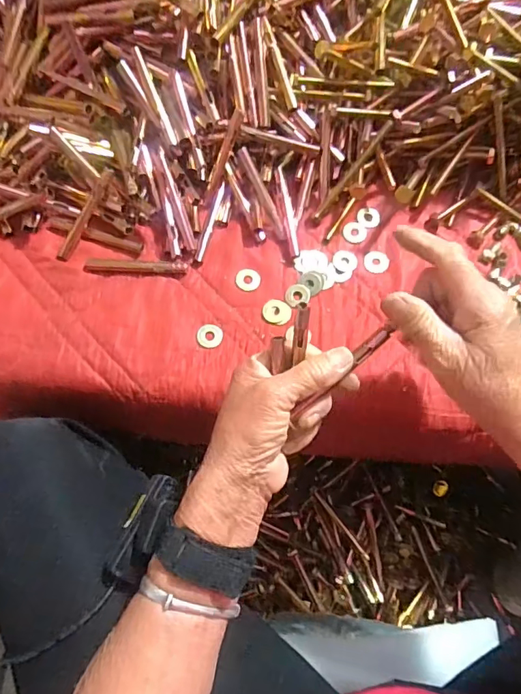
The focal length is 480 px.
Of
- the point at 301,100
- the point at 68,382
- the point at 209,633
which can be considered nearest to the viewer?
the point at 209,633

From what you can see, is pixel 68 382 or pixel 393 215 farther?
pixel 393 215

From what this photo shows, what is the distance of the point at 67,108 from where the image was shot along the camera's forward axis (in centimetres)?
42.5

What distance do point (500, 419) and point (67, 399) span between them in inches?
12.68

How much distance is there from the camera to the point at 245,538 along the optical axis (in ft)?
1.015

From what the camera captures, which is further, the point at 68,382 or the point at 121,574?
the point at 68,382

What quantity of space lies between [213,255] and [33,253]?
16.1cm

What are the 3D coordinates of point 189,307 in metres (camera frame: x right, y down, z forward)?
(-0.063, -0.035, 0.423)

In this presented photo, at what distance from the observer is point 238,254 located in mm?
440

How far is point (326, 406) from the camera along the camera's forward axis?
32.4cm

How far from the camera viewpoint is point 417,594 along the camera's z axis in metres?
0.591

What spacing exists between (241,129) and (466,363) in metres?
0.289

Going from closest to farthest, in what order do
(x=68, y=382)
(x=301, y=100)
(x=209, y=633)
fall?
(x=209, y=633)
(x=68, y=382)
(x=301, y=100)

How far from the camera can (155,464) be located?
443 mm

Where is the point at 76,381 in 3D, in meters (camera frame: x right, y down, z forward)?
(-0.151, 0.028, 0.393)

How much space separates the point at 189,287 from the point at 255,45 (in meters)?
0.224

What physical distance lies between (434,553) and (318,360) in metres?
0.440

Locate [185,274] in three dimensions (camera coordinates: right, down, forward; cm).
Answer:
(-6.7, -6.5, 43.1)

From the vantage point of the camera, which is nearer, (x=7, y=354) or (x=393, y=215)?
(x=7, y=354)

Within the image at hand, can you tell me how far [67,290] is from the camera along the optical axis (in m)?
0.421

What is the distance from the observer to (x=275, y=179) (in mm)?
445

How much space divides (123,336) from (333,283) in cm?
19.0

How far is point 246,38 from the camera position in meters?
0.429
